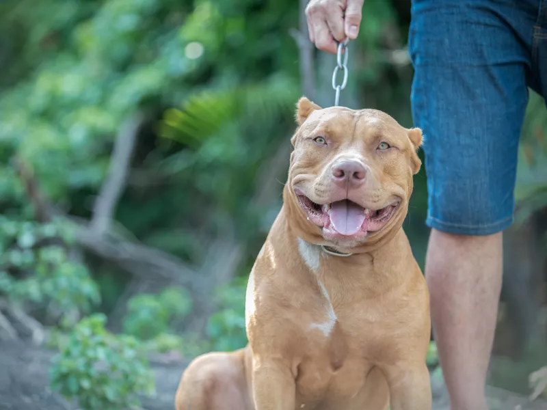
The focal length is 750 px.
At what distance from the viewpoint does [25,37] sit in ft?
27.9

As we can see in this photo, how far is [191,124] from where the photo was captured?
6.15 metres

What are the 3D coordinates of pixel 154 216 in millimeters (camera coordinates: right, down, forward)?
(-1286, 130, 8094)

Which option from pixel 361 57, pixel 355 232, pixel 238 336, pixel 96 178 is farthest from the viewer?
pixel 96 178

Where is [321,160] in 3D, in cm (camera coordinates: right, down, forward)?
(15, -14, 233)

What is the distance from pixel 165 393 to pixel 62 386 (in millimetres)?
864

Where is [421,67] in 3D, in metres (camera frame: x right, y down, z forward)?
(0.54, -0.51, 2.75)

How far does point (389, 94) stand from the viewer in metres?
6.65

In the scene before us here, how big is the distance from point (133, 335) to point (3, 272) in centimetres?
106

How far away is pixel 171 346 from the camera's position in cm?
511

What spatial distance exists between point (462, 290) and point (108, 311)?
5151 mm

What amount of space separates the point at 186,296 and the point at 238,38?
230cm

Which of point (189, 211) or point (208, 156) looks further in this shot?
point (189, 211)

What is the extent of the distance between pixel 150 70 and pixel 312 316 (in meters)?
4.84

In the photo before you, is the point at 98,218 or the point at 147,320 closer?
the point at 147,320

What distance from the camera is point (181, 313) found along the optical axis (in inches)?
236

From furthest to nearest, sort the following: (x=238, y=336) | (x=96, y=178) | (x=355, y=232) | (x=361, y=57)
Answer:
(x=96, y=178), (x=361, y=57), (x=238, y=336), (x=355, y=232)

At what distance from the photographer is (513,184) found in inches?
111

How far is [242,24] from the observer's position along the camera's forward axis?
6395 millimetres

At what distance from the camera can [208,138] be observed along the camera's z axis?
6227mm

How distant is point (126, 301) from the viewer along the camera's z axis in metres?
6.94

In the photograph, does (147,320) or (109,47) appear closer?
(147,320)

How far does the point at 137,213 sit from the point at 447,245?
5.73 m
